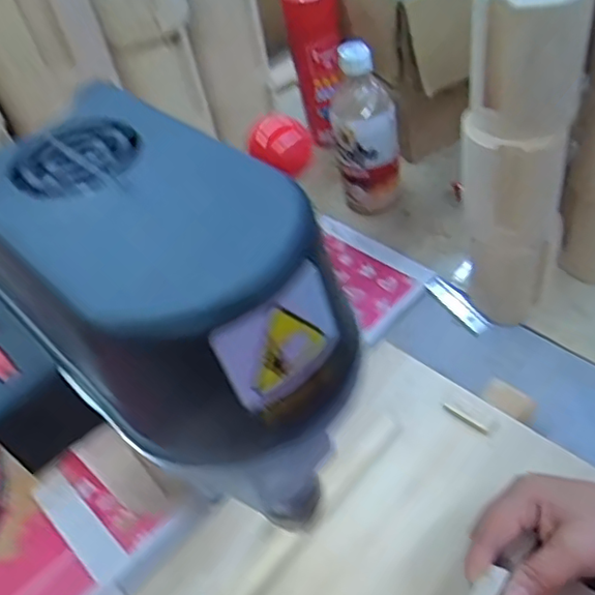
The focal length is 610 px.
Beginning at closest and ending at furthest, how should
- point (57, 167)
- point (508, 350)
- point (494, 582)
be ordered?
point (57, 167) → point (494, 582) → point (508, 350)

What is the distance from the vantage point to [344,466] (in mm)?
460

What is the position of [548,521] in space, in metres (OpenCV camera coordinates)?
(0.144, 0.128, 0.339)

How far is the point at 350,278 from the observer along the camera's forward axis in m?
0.655

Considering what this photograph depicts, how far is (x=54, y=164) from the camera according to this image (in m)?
0.228

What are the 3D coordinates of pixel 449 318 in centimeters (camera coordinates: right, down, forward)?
(15.1, 2.0, 59.4)

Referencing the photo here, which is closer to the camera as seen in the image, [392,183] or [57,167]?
[57,167]

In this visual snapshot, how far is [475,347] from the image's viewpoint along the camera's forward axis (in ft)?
1.863

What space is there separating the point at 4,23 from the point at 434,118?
0.460 m

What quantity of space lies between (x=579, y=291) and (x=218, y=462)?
48.5 centimetres

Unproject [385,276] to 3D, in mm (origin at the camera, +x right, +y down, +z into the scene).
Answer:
(96, -22, 650)

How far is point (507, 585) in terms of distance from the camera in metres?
0.327

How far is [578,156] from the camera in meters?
0.511

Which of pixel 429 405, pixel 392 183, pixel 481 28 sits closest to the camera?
pixel 481 28

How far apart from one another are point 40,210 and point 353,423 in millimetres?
326

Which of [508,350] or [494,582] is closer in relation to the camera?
[494,582]

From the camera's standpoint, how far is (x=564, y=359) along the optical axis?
1.781 feet

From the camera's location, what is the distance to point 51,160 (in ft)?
0.755

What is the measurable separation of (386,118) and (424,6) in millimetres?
111

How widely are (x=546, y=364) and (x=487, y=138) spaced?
0.221 metres

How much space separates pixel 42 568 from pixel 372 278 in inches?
15.53

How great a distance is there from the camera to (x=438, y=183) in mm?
729
